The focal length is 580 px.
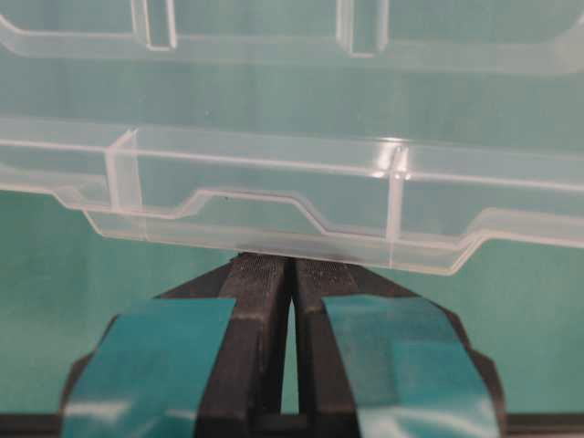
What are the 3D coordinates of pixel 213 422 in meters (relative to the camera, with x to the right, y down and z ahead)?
(-0.008, 0.023, 0.064)

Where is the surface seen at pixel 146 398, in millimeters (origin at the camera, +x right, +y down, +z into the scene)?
(-16, 21, 66)

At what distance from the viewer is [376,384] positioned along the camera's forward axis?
0.07 meters

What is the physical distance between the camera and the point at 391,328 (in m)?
0.08

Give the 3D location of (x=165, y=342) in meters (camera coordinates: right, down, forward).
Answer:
(-0.016, 0.017, 0.077)

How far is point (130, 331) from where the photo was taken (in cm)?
7.9

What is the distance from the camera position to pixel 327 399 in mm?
67

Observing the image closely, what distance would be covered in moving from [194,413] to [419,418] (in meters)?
0.03

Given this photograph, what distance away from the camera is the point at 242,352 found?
0.249 feet

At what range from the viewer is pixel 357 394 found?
0.07 meters

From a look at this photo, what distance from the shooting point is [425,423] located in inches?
2.48

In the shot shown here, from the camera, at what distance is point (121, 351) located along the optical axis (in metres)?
0.07

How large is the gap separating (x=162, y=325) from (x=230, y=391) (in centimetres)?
1.7

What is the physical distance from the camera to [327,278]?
0.11 m

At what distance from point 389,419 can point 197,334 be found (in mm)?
29

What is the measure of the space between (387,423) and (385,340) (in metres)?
0.02
